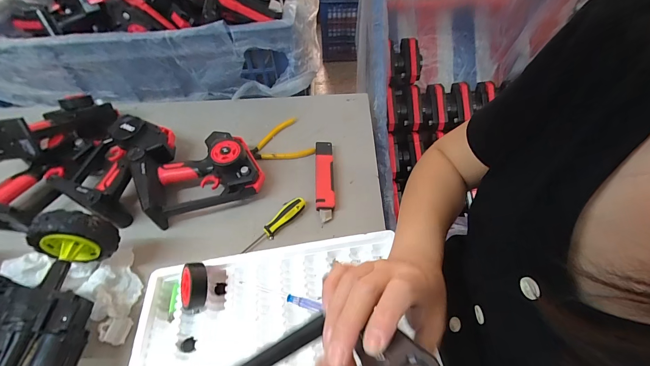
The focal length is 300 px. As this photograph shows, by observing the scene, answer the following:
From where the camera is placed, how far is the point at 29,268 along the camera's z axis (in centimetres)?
43.1

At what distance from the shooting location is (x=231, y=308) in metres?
0.41

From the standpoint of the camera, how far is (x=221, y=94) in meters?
0.75

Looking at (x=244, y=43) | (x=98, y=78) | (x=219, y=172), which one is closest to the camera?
(x=219, y=172)

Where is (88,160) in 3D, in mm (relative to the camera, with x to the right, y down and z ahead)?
(-449, -42, 571)

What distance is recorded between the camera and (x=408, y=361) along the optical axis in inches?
6.32

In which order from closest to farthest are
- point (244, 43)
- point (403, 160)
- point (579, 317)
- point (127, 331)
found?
point (579, 317) < point (127, 331) < point (244, 43) < point (403, 160)

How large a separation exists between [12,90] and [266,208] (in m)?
0.74

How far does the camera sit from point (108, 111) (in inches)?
24.89

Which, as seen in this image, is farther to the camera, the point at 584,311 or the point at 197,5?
the point at 197,5

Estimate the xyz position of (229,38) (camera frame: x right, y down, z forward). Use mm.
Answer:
(-198, -300, 626)

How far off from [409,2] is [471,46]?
0.29 metres

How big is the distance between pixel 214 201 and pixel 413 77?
2.531 ft

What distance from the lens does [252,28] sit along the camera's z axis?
623 millimetres

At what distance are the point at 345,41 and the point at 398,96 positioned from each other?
1116 mm

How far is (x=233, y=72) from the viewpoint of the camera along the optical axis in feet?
2.27

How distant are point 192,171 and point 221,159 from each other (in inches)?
2.90

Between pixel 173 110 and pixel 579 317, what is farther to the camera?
pixel 173 110

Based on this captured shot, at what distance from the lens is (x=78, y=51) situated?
0.65 m

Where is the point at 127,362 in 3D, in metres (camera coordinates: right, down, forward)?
(-0.252, 0.228, 0.383)

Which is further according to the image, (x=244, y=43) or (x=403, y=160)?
(x=403, y=160)

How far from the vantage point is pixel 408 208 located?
0.38 meters

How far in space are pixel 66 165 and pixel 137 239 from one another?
21.9cm
